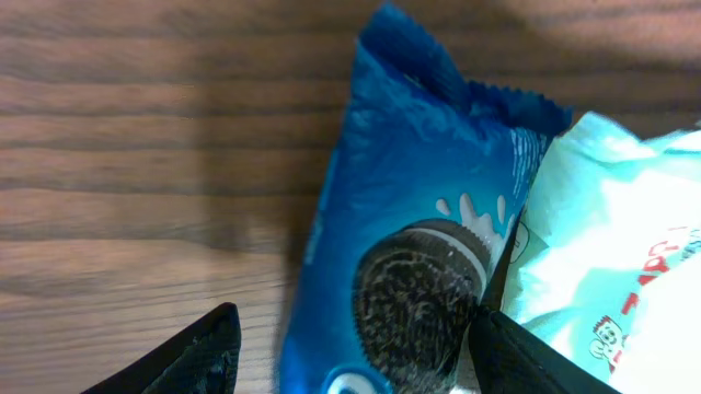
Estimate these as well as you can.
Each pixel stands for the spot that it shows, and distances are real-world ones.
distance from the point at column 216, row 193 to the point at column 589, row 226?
~0.103 m
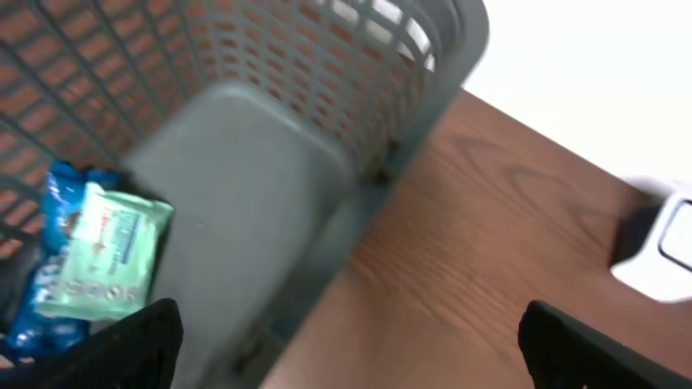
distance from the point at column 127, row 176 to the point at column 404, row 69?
~0.327 m
